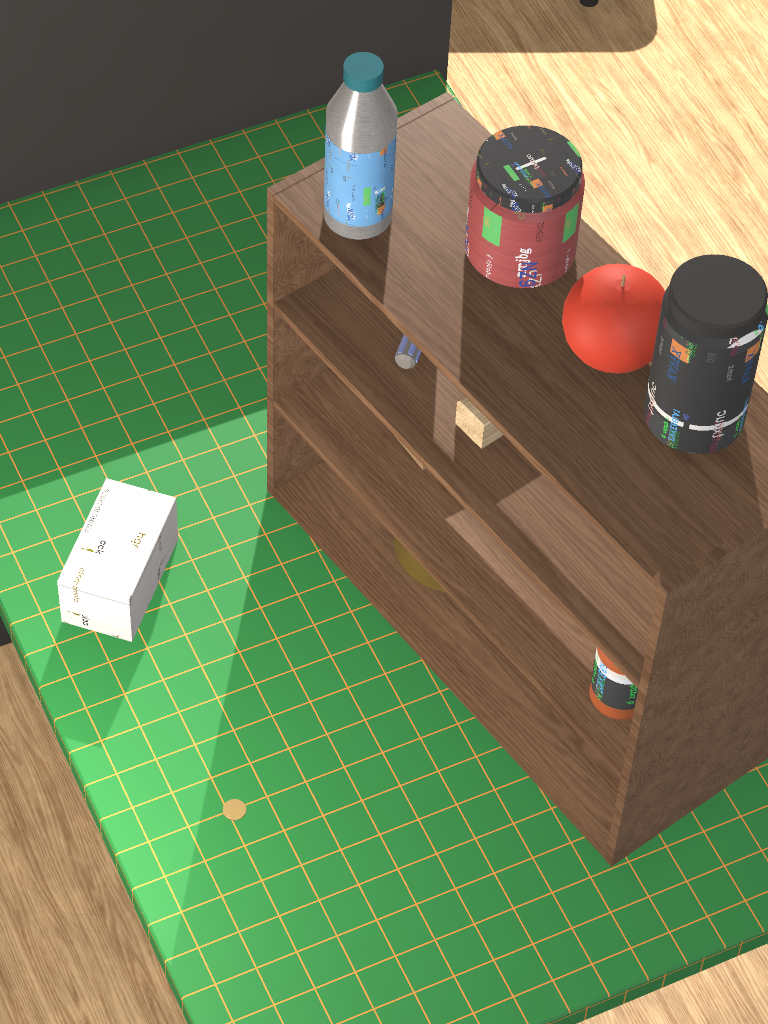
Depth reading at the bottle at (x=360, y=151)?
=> 2.11 meters
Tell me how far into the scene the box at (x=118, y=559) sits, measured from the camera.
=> 2.41 meters
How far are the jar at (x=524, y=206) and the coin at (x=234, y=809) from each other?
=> 0.59 meters
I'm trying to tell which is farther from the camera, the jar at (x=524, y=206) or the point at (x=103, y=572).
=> the point at (x=103, y=572)
